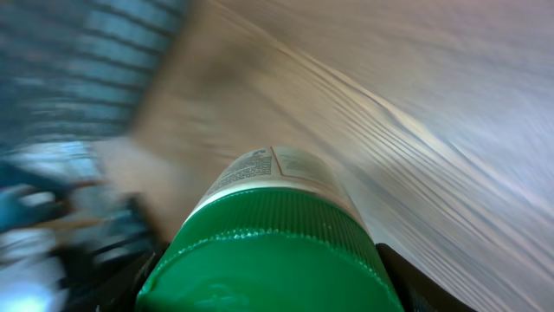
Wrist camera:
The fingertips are 223 millimeters off the table.
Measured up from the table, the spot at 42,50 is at 187 millimeters.
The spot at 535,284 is 0 millimeters above the table.
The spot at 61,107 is 143 millimeters above the table.
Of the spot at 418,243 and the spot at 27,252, the spot at 27,252 is higher.
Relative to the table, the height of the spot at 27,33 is 205 millimeters.
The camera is 304 millimeters above the table.
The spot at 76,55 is 149 millimeters above the table.
